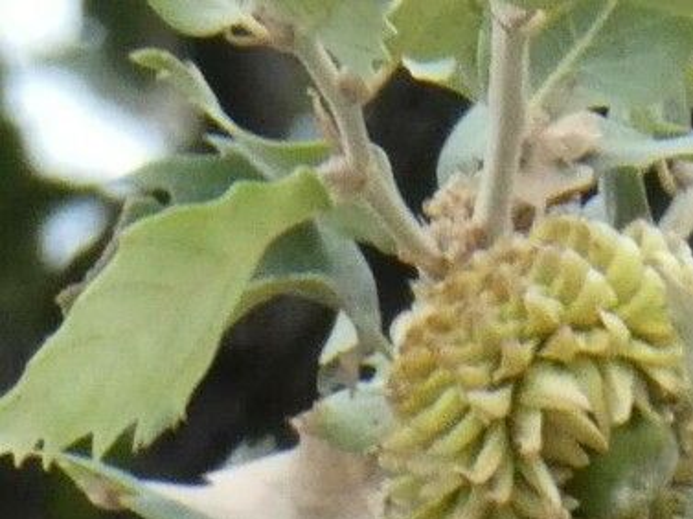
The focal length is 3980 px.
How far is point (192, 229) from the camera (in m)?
0.411
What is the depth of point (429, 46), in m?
0.422
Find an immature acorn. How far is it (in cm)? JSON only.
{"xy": [546, 411], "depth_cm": 41.5}
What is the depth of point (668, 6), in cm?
43.6
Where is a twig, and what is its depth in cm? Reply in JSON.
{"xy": [364, 155], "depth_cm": 42.6}
